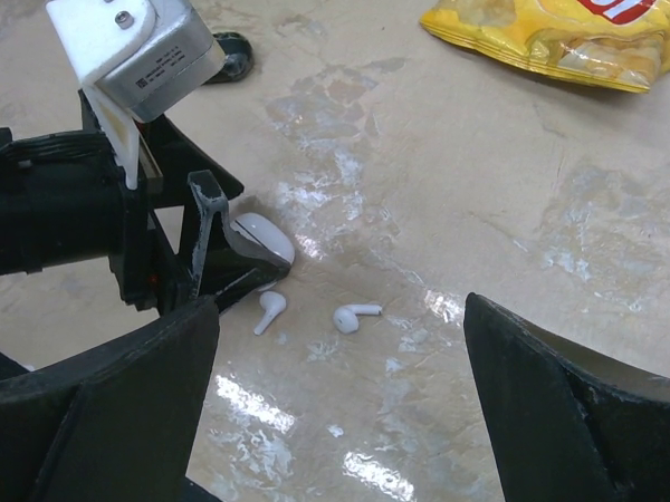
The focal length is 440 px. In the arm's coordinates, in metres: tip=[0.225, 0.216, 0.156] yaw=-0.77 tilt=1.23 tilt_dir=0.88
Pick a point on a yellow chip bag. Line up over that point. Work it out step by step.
Yellow chip bag: at (611, 32)
Where the gripper would land: (393, 354)
Gap right in the image ~ 0.159 m
Gap up in the image ~ 0.205 m
Image right, in the arm's axes = (cos(yaw), sin(yaw)) = (cos(-0.77), sin(-0.77)) = (0.718, -0.696)
Image up, in the arm's axes = (-sin(yaw), cos(yaw)) = (0.696, 0.718)
Move = gap right * image right + gap up * image up = 0.159 * (0.718, -0.696) + 0.205 * (0.696, 0.718) = (0.257, 0.037) m
Goal = tip + move = (0.225, 0.216) + (0.257, 0.037) = (0.482, 0.253) m
Distance to move = sqrt(0.257**2 + 0.037**2) = 0.260 m
Lined up before the move (within 0.02 m)? 0.260 >= 0.02, so no
